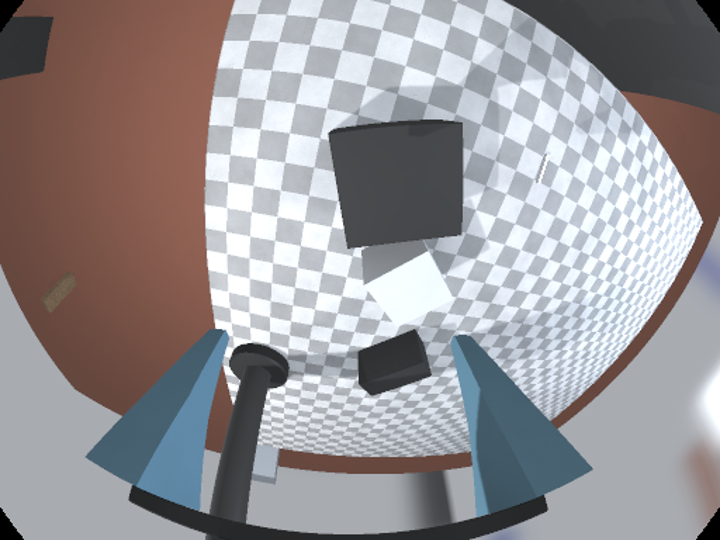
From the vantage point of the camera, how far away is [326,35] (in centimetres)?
15.7

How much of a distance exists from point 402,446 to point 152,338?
2018 millimetres

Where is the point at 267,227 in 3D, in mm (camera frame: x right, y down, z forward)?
(-90, -42, 250)

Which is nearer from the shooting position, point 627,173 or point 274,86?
point 274,86

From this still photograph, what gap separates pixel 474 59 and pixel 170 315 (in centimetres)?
195.8

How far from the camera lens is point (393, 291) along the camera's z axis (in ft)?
0.73

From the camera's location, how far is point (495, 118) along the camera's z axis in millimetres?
195

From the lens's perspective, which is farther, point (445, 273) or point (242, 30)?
point (445, 273)

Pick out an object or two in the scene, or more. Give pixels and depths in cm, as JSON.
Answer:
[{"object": "block", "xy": [404, 280], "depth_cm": 21.7}, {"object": "box", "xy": [400, 180], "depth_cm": 17.2}]

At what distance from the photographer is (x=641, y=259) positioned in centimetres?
28.5

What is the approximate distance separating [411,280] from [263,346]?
0.772ft

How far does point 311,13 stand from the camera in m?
0.14

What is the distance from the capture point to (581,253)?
0.28m

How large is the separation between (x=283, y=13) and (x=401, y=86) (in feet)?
0.40

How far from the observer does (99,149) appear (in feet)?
2.78

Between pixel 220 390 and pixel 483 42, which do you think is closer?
pixel 483 42

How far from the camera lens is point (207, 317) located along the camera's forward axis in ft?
4.85

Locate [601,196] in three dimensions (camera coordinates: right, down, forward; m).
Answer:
(0.302, -0.092, 0.230)
